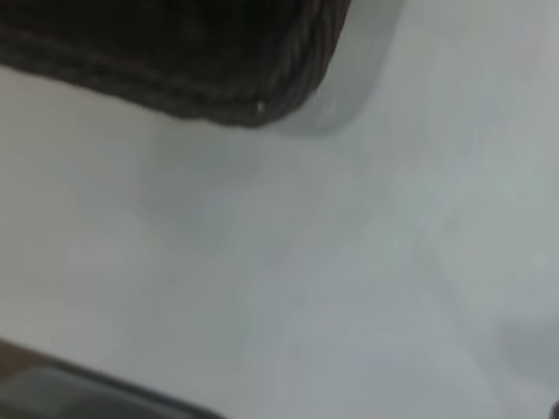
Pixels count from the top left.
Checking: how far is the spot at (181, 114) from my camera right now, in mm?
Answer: 373 mm.
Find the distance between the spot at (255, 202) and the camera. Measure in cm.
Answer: 46.2 cm.
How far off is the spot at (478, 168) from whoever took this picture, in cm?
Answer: 43.6 cm.
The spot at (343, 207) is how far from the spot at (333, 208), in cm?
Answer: 0.5 cm.
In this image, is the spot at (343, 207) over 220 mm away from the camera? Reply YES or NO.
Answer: YES.
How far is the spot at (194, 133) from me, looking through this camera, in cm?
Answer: 46.9 cm.
